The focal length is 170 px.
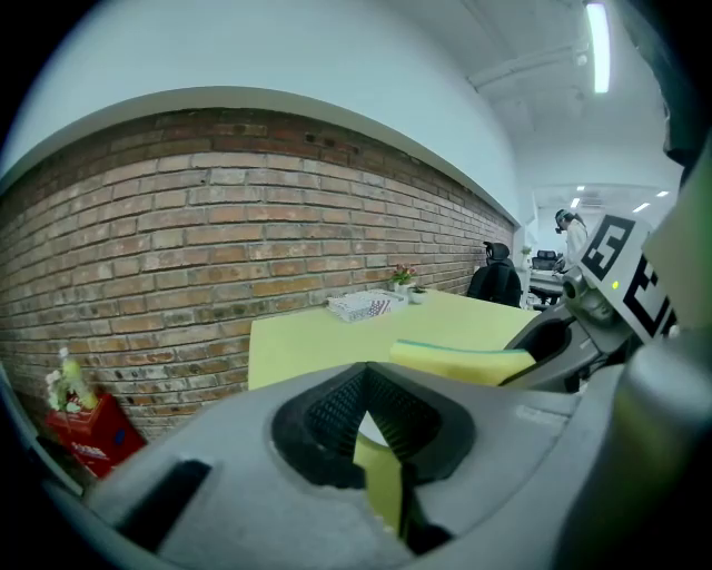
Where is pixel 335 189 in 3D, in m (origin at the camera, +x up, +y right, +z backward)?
(0.340, -0.091, -0.564)

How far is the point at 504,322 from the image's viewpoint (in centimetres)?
40.9

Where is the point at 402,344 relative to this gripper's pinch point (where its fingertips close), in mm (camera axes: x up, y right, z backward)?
(-9, 34, -50)

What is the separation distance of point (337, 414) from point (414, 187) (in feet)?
3.09

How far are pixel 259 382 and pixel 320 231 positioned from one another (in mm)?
478

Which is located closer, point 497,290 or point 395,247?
point 395,247

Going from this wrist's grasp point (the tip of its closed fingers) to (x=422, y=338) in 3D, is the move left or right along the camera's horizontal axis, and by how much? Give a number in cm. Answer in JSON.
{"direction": "right", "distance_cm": 13.9}

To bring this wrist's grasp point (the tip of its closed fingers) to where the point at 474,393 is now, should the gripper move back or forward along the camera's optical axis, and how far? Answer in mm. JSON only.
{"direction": "back", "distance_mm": 56}

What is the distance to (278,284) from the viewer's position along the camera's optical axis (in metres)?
0.51

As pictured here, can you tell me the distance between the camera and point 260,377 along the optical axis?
9.47 inches

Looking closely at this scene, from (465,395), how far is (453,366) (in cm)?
8.9

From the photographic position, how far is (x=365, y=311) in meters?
0.49

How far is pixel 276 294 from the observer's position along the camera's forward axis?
50.8 centimetres

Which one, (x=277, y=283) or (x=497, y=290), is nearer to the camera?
(x=277, y=283)

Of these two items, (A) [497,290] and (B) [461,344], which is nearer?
(B) [461,344]

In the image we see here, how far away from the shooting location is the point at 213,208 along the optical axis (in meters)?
0.37

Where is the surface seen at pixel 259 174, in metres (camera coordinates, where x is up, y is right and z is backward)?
(0.337, -0.312, -0.423)

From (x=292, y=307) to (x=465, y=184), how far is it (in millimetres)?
1277

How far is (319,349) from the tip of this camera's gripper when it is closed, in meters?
0.27

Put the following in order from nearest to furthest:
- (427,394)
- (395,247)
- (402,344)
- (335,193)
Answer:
(427,394)
(402,344)
(335,193)
(395,247)

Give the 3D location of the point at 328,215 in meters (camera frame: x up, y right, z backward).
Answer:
(0.239, -0.112, -0.566)

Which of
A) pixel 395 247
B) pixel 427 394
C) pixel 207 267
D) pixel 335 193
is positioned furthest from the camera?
pixel 395 247

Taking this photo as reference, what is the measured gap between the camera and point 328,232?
576mm

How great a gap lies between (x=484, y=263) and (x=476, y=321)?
1.35 metres

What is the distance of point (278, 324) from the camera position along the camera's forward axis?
45.5 centimetres

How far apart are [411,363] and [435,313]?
422mm

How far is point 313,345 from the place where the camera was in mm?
355
